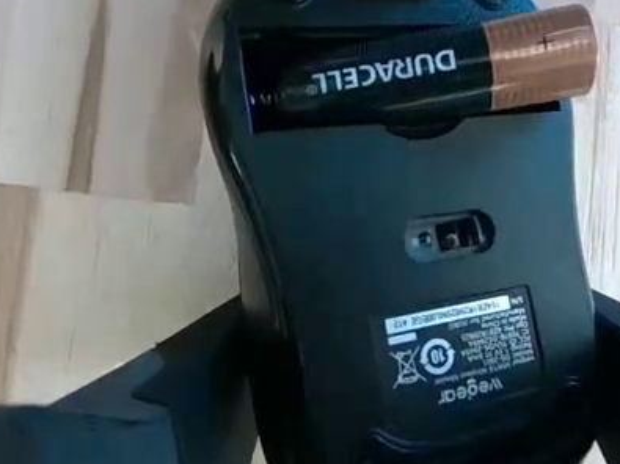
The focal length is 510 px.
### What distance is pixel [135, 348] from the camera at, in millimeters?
Approximately 117 millimeters.

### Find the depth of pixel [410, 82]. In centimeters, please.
I'd say 7.1 centimeters.

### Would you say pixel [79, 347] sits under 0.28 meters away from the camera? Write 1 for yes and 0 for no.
1

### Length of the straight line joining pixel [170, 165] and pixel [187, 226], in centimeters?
The distance is about 1.4 centimeters.

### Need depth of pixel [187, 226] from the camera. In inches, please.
4.6 inches.

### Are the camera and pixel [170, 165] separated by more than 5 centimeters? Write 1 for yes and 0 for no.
1

